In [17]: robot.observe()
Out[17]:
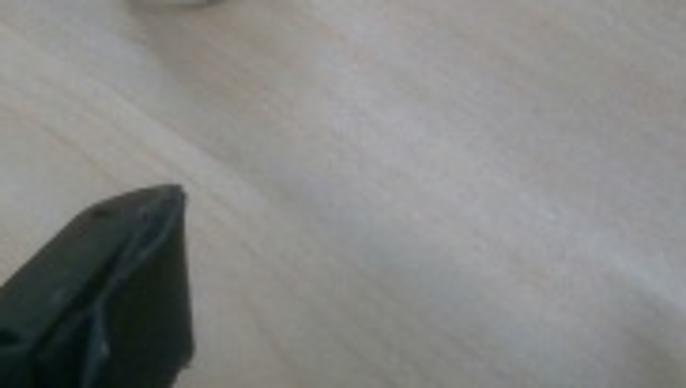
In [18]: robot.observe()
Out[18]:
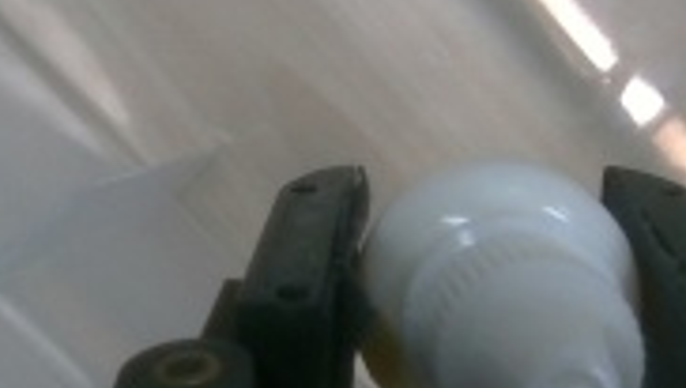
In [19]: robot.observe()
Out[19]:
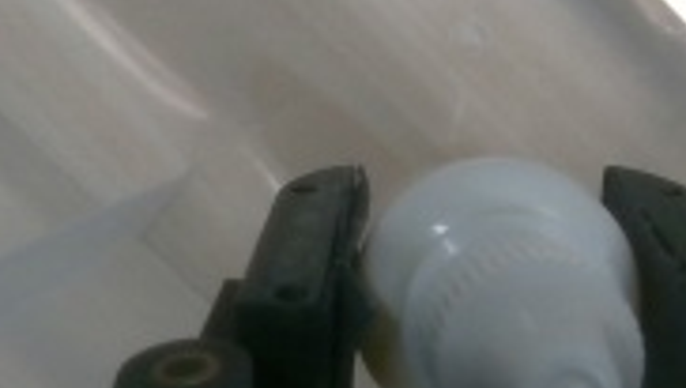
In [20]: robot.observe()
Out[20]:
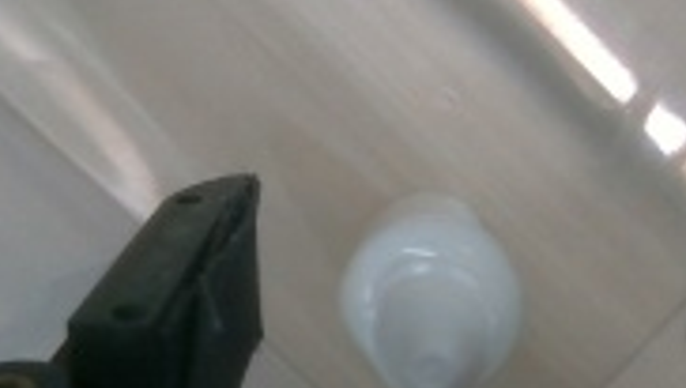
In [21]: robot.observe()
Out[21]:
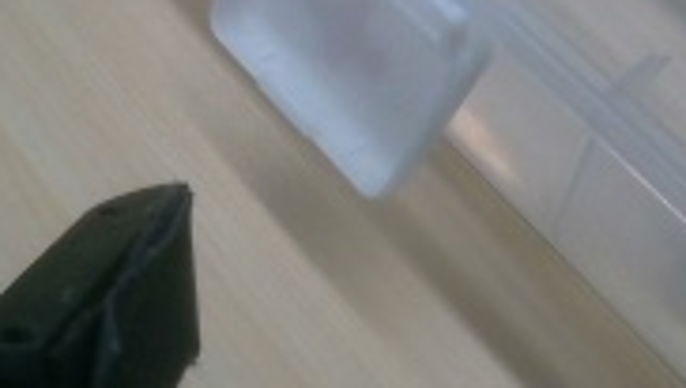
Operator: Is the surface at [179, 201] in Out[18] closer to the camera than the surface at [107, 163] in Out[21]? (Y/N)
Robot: Y
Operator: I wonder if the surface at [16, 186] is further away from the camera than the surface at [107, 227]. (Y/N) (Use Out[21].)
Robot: Y
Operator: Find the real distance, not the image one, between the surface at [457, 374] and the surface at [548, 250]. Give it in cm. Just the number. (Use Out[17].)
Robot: 2.3
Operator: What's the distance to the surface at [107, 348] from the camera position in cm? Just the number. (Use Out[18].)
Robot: 21.1
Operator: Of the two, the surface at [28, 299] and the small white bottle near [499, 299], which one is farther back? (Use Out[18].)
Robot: surface at [28, 299]
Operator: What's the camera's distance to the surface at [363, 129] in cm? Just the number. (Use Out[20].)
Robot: 18.8
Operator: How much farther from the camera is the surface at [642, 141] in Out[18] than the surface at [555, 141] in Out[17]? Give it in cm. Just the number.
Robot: 6.8
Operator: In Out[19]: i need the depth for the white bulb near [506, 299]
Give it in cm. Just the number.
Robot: 7.0
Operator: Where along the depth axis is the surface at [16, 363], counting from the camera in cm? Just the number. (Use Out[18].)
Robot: 21.2
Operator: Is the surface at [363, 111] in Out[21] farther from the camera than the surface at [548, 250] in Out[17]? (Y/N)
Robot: Y
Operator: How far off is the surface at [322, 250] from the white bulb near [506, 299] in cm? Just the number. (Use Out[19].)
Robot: 2.2
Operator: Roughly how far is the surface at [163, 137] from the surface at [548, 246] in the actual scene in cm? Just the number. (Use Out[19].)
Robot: 9.3
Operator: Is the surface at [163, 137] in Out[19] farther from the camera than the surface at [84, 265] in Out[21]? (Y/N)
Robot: Y
